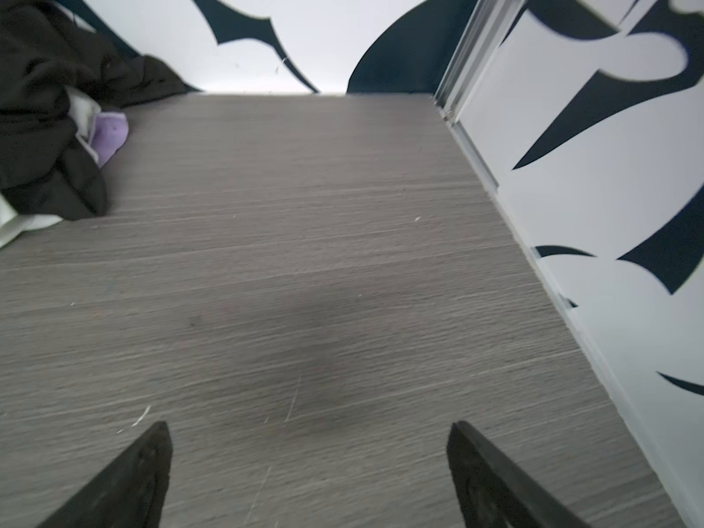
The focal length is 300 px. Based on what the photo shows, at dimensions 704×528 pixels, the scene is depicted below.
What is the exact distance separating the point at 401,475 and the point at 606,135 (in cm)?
33.8

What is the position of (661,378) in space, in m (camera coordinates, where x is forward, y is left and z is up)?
(0.276, -0.250, -0.087)

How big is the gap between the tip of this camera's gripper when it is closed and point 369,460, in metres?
0.111

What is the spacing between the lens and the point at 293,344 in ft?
0.680

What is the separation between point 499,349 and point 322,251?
0.517 ft

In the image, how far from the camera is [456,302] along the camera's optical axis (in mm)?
260

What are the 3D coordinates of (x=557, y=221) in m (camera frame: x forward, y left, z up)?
(0.359, -0.223, 0.044)

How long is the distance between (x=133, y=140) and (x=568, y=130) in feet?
1.462

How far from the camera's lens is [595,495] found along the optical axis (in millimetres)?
208

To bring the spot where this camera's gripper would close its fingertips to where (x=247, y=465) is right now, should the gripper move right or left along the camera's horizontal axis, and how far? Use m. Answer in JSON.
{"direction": "left", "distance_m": 0.048}

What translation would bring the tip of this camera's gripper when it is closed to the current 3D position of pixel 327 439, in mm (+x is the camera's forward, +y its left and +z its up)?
(89, 3, -51)

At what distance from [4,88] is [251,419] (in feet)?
0.892

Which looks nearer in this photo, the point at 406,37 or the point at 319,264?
the point at 319,264

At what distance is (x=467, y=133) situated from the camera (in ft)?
1.446

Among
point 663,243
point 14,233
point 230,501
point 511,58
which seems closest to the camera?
point 230,501

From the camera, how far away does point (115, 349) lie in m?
0.176

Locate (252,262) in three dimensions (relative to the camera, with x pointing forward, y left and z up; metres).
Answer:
(0.232, 0.082, 0.001)

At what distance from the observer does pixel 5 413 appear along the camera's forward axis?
0.147 meters

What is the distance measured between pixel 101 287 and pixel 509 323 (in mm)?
318

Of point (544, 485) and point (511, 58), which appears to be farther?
point (511, 58)

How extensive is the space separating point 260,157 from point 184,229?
0.108 m

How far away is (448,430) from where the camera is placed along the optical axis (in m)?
0.204

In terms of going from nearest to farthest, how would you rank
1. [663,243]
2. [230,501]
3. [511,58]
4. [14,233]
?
[230,501]
[14,233]
[663,243]
[511,58]

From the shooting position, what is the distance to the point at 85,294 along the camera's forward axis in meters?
0.188

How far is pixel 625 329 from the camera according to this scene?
12.10 inches

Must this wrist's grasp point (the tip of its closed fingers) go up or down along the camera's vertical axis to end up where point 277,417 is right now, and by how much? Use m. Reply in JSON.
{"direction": "down", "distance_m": 0.040}

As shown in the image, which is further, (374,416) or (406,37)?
(406,37)
